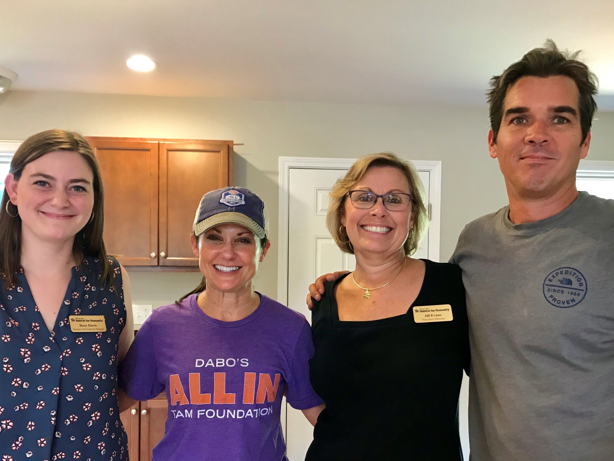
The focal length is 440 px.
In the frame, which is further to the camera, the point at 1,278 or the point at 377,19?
the point at 377,19

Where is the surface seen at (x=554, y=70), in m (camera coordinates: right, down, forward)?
(0.72, -0.47, 1.29)

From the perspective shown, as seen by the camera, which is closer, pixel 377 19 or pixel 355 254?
pixel 355 254

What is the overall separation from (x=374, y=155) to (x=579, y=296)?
0.73 m

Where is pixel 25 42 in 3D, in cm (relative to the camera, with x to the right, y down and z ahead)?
(-157, -104, 243)

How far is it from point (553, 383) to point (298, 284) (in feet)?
7.92

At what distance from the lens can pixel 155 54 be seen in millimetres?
2594

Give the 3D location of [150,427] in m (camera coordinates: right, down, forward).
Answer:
(-1.02, 1.27, 2.84)

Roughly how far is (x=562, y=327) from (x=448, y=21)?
64.3 inches

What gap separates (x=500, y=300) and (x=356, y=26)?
61.8 inches

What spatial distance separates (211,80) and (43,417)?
2.35m

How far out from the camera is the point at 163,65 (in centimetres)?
274

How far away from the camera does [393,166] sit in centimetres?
148

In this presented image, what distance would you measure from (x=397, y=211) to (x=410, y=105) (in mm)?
2335

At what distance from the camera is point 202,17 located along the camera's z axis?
2.15 meters

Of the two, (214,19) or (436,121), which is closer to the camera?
(214,19)

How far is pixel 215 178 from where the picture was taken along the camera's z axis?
124 inches

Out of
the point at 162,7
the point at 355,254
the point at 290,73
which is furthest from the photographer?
the point at 290,73

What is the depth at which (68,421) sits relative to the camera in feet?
4.19

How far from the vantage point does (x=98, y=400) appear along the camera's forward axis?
4.38ft

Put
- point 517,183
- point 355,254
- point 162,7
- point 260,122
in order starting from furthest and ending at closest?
point 260,122
point 162,7
point 355,254
point 517,183

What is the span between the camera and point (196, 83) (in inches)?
120

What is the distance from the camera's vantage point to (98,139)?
306 centimetres
